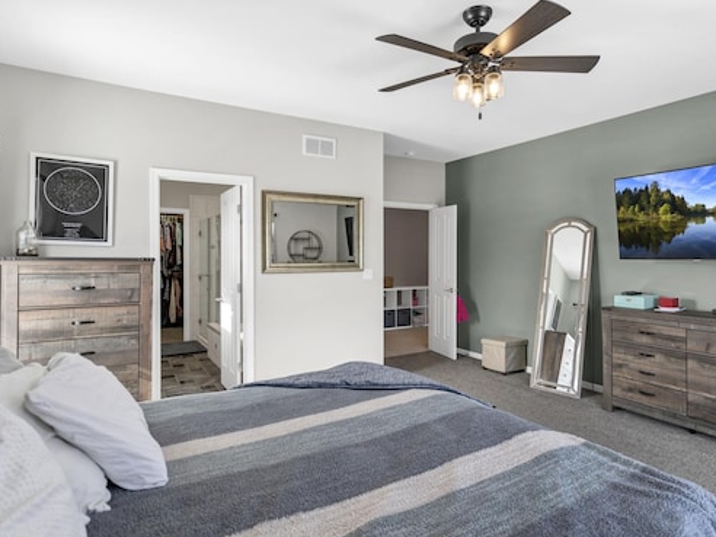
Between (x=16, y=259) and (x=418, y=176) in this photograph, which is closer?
(x=16, y=259)

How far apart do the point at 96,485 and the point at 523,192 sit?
5.01 m

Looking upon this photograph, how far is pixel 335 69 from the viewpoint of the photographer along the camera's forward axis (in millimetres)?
3205

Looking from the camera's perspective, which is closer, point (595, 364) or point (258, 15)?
point (258, 15)

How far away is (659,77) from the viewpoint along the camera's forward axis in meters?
3.30

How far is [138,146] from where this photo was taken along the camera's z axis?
3667 millimetres

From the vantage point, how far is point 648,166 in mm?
4041

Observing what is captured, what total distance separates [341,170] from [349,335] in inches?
66.4

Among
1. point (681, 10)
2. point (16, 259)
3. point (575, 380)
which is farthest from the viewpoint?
point (575, 380)

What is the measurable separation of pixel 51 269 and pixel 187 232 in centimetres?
397

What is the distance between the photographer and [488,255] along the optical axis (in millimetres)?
5736

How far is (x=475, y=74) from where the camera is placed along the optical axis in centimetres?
247

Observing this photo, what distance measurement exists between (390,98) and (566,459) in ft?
10.2

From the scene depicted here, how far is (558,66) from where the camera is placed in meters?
2.36

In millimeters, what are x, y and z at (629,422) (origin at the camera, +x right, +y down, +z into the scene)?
(2212, 1253, 3623)

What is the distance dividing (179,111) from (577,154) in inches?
153

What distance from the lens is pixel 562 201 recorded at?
479 cm

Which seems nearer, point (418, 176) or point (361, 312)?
point (361, 312)

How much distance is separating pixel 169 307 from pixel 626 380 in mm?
6378

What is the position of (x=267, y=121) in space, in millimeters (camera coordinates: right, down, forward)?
(-840, -1369, 4188)

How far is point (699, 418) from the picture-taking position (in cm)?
328

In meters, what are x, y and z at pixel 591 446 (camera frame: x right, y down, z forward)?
(0.81, 0.61, 1.55)

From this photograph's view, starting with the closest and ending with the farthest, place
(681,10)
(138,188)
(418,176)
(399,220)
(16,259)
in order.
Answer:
(681,10)
(16,259)
(138,188)
(418,176)
(399,220)
